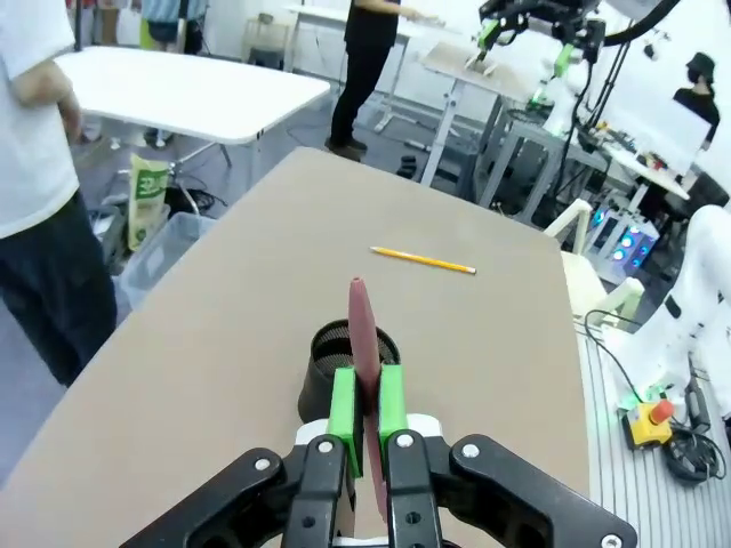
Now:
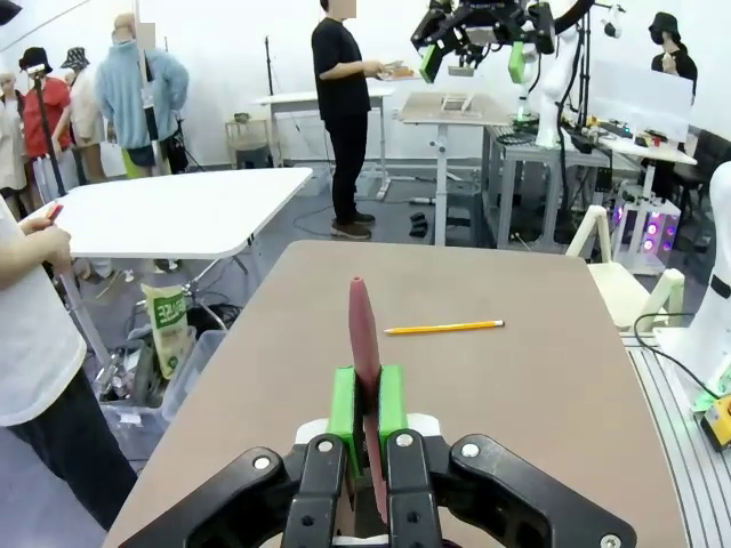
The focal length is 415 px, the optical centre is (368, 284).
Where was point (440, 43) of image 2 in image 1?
[502, 21]
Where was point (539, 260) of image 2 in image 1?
[520, 231]
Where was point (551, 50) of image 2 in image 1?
[594, 61]
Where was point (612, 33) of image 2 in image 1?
[650, 55]
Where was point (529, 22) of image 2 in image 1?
[584, 30]
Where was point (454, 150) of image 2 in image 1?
[463, 107]
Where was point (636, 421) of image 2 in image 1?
[568, 391]
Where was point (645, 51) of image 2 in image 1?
[674, 81]
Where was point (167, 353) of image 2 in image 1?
[138, 225]
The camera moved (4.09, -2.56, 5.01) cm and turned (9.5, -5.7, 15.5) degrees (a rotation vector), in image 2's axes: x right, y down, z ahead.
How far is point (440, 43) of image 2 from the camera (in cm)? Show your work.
Same point in image 1: (502, 21)
Lens distortion: too large to triangulate
Estimated depth: about 38.0 cm
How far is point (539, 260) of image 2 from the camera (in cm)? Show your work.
Same point in image 1: (520, 231)
Lens distortion: too large to triangulate
Estimated depth: about 75.8 cm
